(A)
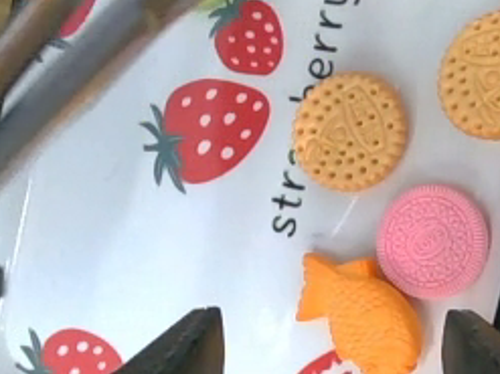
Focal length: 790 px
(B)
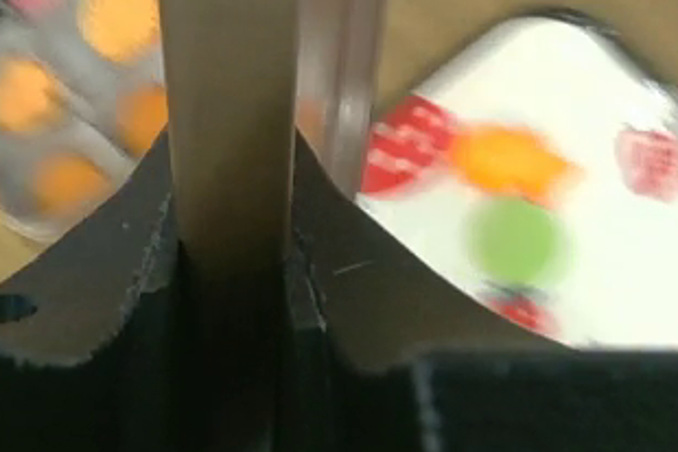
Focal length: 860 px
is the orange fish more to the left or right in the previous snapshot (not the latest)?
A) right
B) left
A
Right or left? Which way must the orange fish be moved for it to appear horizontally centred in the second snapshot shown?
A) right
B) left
B
